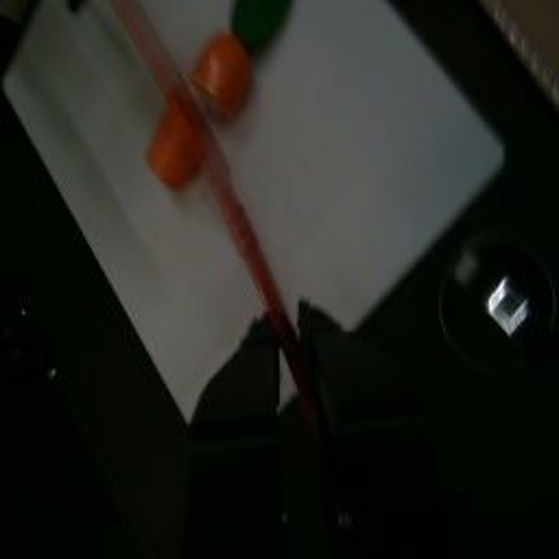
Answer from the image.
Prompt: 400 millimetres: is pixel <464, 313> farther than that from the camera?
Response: No

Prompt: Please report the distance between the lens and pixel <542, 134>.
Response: 193 millimetres

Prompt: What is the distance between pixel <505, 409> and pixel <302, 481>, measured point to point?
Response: 134 millimetres

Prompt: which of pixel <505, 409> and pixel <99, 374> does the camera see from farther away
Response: Pixel <99, 374>

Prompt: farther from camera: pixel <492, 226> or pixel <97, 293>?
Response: Pixel <97, 293>

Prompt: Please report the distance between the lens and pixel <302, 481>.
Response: 241 millimetres

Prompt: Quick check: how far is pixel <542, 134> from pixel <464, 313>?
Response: 87 millimetres

